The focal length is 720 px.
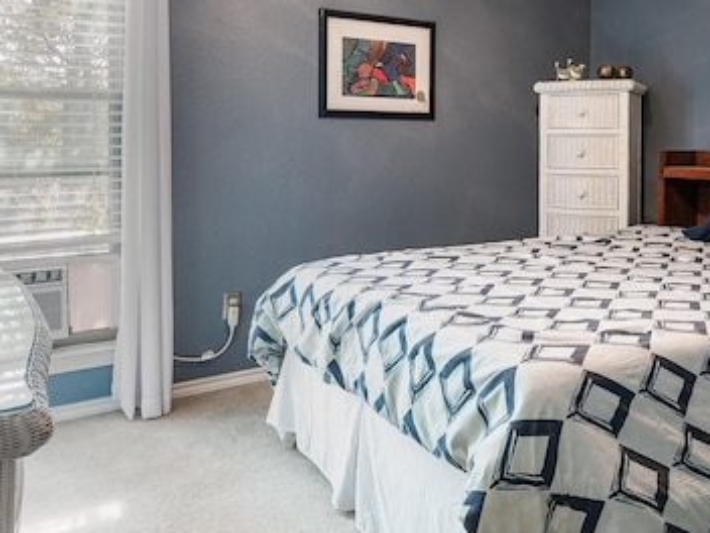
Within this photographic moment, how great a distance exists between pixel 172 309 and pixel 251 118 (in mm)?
977

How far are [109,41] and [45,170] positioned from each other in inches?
24.2

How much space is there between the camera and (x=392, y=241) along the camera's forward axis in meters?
4.01

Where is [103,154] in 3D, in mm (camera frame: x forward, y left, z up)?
(3271, 1081, 497)

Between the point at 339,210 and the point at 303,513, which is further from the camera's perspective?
the point at 339,210

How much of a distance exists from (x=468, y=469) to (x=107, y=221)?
231 centimetres

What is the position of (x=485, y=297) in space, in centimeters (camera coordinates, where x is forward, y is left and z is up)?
(208, -38, -9)

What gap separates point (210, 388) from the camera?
3.62 metres

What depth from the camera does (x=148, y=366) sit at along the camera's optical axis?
10.7 feet

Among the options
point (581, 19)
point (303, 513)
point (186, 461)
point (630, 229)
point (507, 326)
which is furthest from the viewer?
point (581, 19)

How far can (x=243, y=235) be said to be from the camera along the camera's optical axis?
142 inches

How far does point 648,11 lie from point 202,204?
287 cm

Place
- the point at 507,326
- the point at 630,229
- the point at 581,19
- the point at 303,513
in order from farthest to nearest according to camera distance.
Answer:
the point at 581,19 → the point at 630,229 → the point at 303,513 → the point at 507,326

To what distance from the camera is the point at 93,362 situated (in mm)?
3361

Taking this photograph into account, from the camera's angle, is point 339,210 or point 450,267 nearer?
point 450,267

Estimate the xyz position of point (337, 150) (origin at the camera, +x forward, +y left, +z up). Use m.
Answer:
(3.79, 0.08, 0.61)

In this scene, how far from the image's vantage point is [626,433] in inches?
57.7

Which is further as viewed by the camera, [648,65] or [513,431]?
[648,65]

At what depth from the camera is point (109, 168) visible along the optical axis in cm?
330

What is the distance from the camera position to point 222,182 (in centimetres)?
352

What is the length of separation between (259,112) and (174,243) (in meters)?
0.75

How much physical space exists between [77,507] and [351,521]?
90 cm

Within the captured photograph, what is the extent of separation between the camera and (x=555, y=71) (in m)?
4.41
